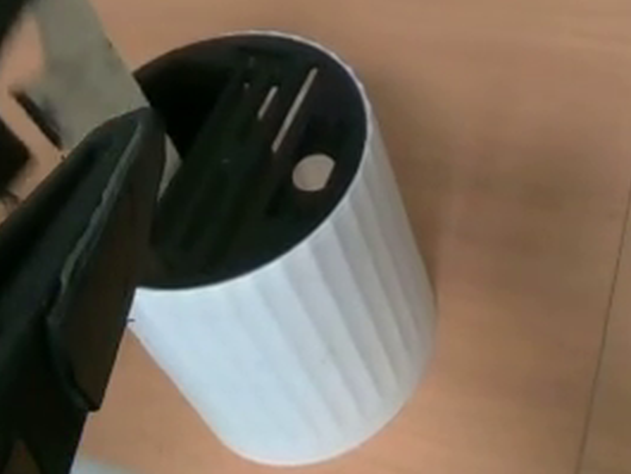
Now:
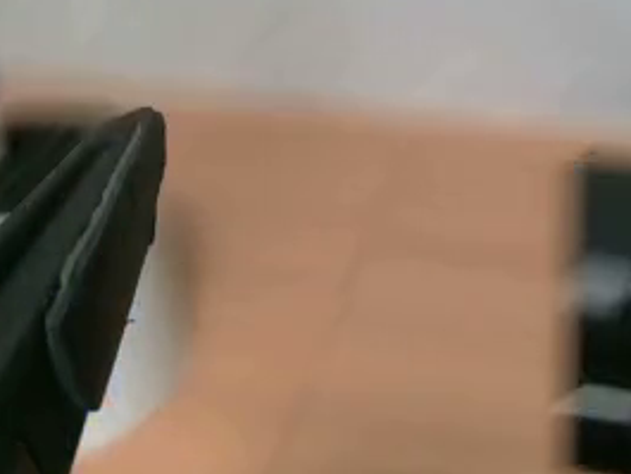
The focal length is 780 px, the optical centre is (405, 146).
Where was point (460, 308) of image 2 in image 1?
out of view
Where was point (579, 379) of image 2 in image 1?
out of view
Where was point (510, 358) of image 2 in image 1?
out of view
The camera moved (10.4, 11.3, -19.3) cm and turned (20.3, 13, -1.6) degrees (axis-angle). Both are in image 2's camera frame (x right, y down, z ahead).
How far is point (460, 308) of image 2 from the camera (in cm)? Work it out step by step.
Same point in image 1: out of view, so can't triangulate
Depth by eye ≈ 66.4 cm
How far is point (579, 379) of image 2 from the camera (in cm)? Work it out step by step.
Same point in image 1: out of view, so can't triangulate
Depth by eye ≈ 59.2 cm
